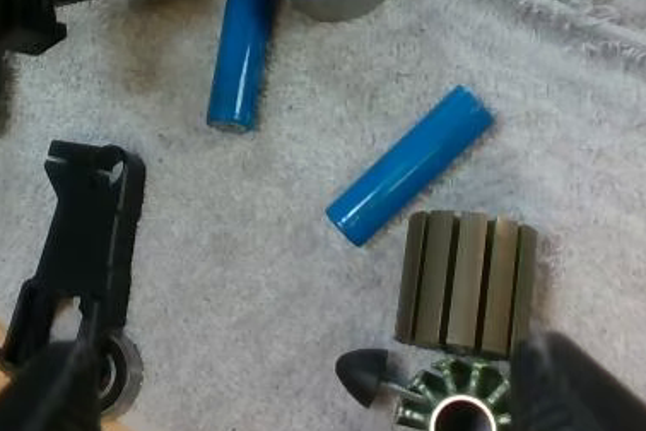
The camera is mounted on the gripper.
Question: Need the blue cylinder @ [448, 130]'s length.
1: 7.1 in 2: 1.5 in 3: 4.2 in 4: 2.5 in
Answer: 4

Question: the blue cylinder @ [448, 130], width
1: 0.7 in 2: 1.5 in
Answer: 1

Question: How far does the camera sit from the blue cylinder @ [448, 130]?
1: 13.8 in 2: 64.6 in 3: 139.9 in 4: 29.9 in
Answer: 1

